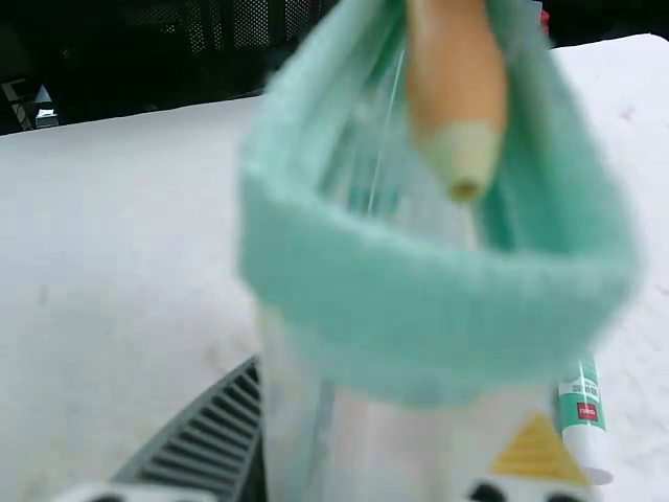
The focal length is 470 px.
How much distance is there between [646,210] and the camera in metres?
0.368

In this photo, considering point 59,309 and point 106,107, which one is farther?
point 106,107

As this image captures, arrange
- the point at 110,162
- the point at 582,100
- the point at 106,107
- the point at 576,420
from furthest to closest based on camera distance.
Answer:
the point at 106,107
the point at 582,100
the point at 110,162
the point at 576,420

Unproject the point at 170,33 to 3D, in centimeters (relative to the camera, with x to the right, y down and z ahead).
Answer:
(-18.2, -24.1, 52.4)

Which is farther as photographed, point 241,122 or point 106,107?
point 106,107

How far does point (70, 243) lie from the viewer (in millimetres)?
322

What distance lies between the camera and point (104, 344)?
10.55 inches

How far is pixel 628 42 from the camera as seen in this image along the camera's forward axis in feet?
1.958

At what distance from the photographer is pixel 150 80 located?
559 mm

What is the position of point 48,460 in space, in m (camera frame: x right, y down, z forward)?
(-0.135, 0.099, 0.223)

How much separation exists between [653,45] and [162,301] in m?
0.661

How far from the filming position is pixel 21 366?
256 millimetres

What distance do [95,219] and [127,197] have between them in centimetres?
2.9

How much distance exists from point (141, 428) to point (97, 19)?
44.3 cm

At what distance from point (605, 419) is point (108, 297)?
0.952 ft

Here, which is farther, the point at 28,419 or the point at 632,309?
the point at 632,309

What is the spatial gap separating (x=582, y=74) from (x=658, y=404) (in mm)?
401

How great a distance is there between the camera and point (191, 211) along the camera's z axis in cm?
34.8

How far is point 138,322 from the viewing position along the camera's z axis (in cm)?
27.9

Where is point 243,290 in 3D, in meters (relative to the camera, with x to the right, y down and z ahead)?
(-0.058, 0.024, 0.298)

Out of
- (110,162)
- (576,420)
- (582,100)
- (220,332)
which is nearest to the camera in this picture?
(576,420)

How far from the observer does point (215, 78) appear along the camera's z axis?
57.6cm

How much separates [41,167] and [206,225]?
0.155m
